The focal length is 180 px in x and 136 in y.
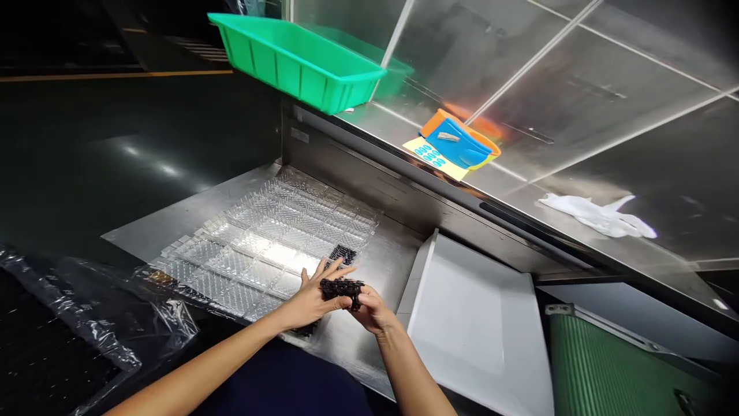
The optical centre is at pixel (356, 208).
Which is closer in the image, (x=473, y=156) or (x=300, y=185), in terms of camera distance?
(x=473, y=156)

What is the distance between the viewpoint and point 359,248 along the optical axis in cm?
61.0

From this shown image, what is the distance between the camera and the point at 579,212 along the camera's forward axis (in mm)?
375

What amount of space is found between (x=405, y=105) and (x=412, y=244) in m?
0.585

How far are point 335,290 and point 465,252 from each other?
0.581 metres

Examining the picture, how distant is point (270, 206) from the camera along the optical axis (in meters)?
0.622

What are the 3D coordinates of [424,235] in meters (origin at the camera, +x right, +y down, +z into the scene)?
(0.282, 0.150, 0.762)

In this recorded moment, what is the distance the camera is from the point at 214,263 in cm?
47.8

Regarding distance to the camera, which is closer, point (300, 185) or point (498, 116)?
point (498, 116)

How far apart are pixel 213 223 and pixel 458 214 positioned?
0.764 m

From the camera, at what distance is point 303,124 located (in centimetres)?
59.4

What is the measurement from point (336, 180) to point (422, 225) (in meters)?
0.434

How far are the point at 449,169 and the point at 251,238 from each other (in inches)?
22.66

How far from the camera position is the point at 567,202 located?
0.377 m

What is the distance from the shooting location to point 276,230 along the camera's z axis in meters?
0.578

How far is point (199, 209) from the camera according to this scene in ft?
1.836

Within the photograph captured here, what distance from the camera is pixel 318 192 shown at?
711 millimetres

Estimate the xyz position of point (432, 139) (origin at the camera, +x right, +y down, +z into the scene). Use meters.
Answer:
(0.152, -0.184, 0.365)

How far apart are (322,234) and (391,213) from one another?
29.7 centimetres

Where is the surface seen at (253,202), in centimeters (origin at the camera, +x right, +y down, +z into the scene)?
(-34.7, -3.0, 61.1)

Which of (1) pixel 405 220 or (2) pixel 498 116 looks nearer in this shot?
(2) pixel 498 116
